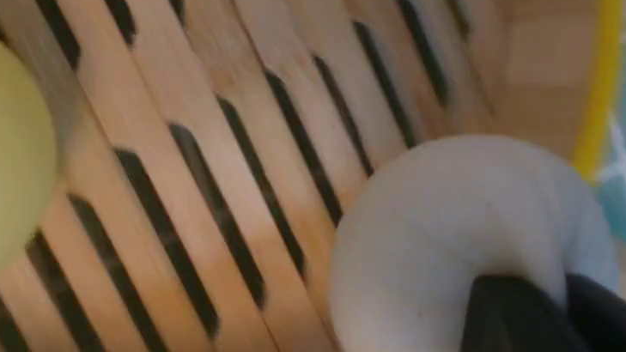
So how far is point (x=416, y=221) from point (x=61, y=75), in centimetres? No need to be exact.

10

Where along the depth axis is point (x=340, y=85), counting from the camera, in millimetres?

216

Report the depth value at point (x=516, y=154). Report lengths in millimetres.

122

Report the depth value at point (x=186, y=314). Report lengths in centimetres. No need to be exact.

20

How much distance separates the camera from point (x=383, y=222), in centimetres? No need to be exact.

12

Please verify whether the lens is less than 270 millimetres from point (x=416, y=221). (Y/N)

Y.

